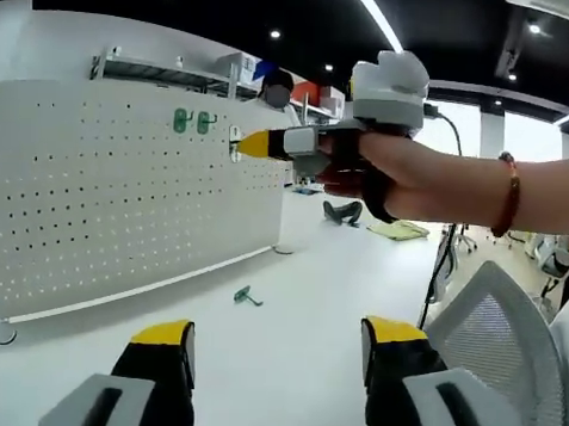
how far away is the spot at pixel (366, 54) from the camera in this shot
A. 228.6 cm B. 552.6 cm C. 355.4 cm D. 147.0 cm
C
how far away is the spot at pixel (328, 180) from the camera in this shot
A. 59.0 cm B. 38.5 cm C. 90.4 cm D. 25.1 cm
D
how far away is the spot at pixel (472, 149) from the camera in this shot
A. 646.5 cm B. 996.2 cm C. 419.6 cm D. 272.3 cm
C
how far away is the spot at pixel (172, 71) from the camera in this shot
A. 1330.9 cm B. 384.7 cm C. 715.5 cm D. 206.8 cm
D
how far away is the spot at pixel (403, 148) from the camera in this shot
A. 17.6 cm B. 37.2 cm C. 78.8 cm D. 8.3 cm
A
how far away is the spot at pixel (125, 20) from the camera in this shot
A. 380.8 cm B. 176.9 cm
B
